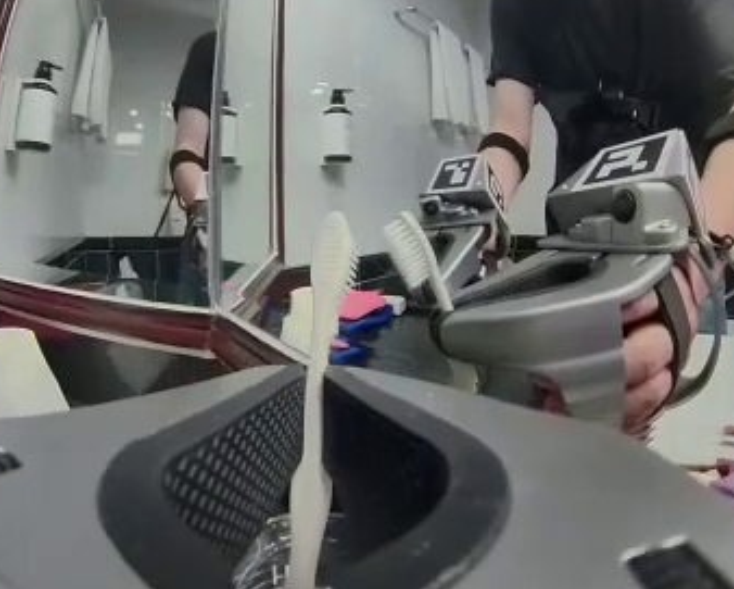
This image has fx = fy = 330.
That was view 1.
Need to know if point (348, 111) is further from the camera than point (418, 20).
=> no
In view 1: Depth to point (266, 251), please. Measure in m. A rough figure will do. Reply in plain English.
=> 0.62 meters, roughly.
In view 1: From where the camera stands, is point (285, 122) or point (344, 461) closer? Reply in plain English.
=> Point (344, 461) is the nearer one.
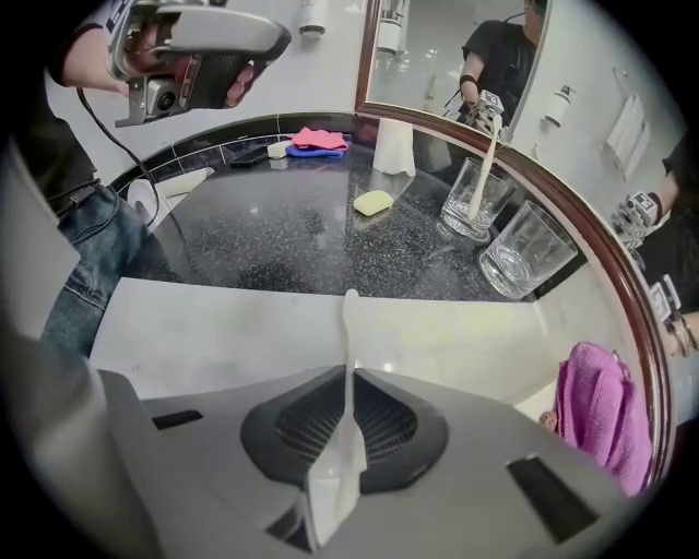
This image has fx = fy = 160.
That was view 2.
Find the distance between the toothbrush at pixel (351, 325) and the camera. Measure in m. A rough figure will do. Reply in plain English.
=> Somewhere near 0.13 meters.
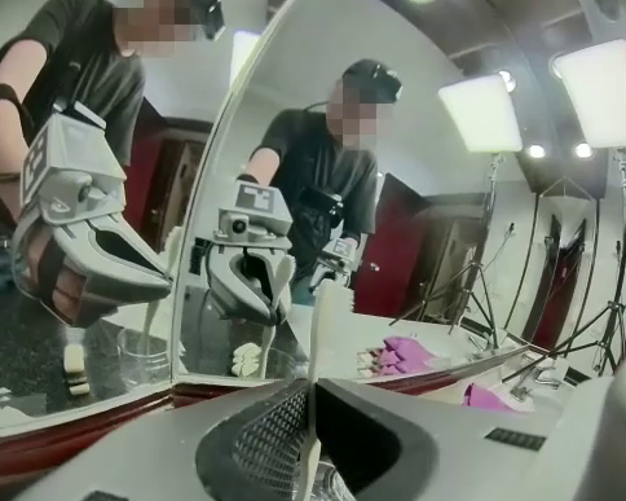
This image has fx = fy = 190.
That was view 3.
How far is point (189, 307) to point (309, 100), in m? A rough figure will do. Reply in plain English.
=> It comes to 1.79 meters.
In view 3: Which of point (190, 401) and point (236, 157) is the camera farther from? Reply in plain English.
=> Farther: point (236, 157)
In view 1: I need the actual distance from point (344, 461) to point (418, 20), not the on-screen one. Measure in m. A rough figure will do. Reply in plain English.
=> About 1.19 meters apart.
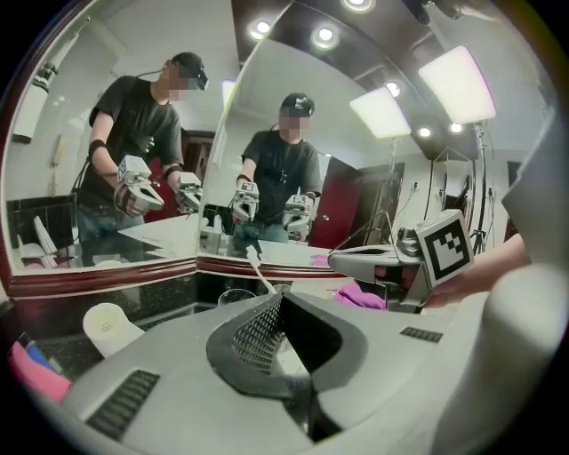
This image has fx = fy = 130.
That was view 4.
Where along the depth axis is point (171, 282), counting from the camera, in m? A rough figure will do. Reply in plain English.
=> Maybe 0.21 meters.
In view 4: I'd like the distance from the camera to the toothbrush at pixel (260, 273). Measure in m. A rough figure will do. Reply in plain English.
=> 0.28 meters or so.
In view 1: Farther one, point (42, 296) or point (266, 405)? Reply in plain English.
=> Point (42, 296), it's more distant.
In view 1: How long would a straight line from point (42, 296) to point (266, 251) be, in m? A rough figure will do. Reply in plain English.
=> ~0.40 meters
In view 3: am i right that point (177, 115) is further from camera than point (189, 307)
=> yes
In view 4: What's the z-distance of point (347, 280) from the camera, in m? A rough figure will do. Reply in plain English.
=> 0.38 meters.
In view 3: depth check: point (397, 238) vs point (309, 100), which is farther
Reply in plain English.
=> My answer is point (397, 238).
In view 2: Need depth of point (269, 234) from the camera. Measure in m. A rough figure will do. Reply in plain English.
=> 0.18 meters, roughly.
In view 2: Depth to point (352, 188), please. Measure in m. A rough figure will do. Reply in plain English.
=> Point (352, 188) sits about 0.25 meters away.
